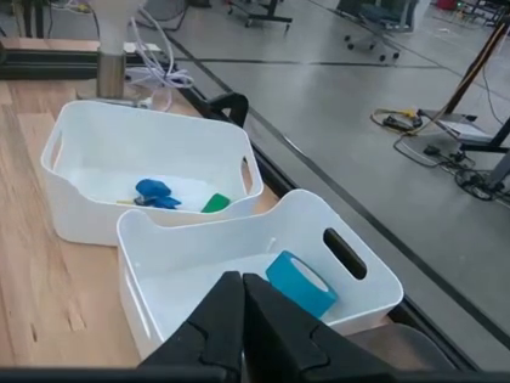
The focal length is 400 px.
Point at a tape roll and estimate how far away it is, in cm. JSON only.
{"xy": [292, 275], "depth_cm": 33.5}
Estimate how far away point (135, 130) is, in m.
0.441
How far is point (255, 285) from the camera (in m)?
0.094
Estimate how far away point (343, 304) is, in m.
0.345
